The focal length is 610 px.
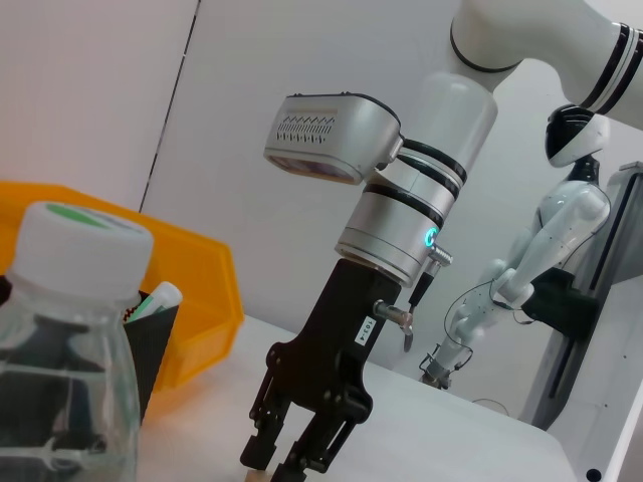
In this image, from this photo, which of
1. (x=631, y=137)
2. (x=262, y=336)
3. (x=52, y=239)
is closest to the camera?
(x=52, y=239)

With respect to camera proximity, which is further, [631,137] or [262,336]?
[631,137]

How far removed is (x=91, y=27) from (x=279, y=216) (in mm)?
329

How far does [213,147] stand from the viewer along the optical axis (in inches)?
33.84

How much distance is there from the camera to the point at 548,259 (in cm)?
195.3

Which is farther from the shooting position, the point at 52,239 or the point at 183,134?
the point at 183,134

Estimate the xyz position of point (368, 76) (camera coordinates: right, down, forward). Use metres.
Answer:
(0.070, -0.219, 0.803)

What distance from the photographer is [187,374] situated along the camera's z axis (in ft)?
1.520

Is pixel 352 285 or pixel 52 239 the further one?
pixel 352 285

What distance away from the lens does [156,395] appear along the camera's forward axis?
485mm

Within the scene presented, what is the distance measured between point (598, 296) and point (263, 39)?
154.3cm

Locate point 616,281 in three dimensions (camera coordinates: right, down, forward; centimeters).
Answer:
(93.8, 11.8, 192.2)

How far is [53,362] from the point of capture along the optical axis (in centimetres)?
15.2

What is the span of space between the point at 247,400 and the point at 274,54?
493 mm

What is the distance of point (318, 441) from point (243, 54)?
618 mm

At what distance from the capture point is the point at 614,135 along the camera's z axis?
2.436 m

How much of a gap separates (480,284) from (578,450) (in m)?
0.590

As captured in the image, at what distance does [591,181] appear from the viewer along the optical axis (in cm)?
199.9

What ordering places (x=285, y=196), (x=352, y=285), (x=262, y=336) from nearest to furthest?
(x=352, y=285), (x=262, y=336), (x=285, y=196)

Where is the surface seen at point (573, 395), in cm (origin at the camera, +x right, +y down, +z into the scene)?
(81.3, 47.7, 194.4)

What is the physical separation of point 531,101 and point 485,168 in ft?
1.030

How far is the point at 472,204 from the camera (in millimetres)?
2559

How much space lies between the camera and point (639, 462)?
9.184ft
